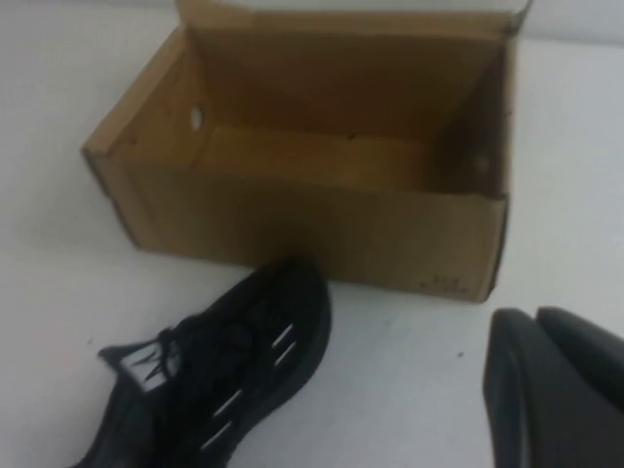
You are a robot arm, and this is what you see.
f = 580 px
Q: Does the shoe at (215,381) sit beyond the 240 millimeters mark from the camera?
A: Yep
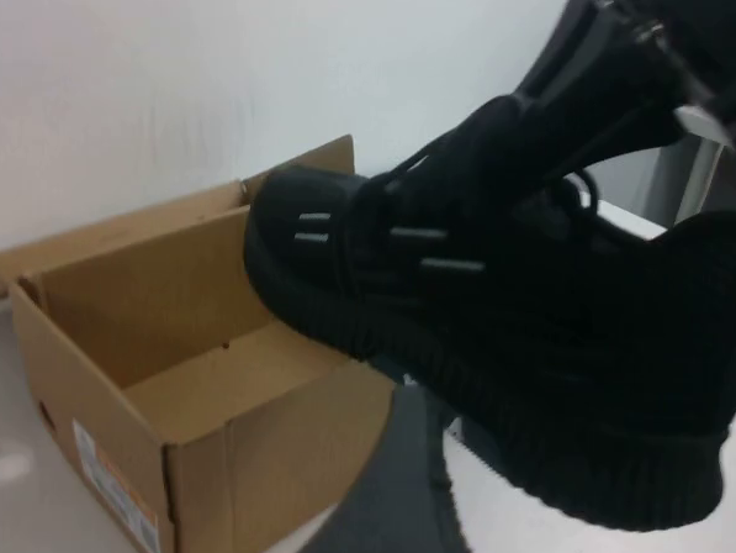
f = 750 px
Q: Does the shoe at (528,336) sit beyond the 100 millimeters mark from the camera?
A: Yep
